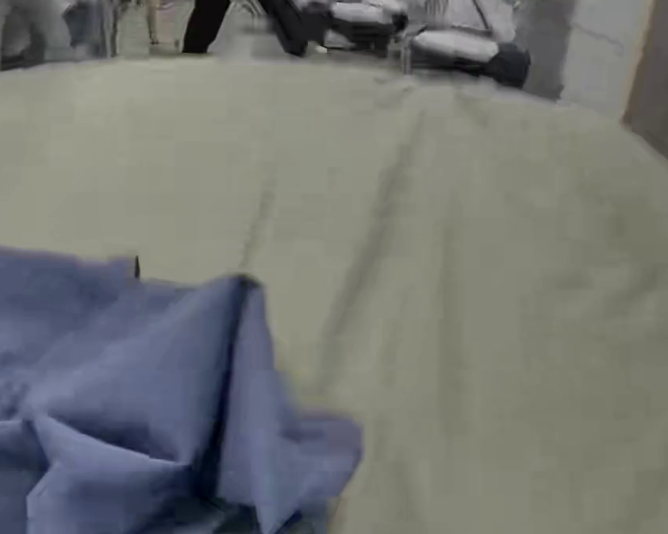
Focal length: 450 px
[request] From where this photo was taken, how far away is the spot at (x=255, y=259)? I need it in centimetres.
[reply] 30.5 centimetres
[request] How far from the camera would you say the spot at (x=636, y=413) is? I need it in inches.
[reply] 9.3 inches
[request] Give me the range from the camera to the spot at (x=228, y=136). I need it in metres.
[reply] 0.469 metres
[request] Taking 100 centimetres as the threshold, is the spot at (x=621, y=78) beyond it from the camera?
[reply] Yes
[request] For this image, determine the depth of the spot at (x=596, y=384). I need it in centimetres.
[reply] 25.2 centimetres
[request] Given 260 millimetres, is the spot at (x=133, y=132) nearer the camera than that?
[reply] No
